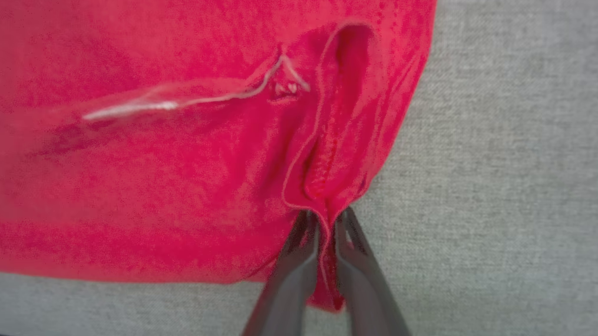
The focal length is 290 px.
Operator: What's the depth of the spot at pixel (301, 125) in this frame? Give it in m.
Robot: 0.095 m.
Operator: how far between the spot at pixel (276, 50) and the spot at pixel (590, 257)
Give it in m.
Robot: 0.127 m.
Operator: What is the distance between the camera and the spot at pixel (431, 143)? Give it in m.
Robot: 0.094 m.
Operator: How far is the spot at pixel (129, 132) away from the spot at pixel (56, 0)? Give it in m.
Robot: 0.051 m.
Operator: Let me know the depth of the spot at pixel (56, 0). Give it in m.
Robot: 0.102 m.
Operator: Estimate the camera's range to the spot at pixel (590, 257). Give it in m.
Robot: 0.089 m.
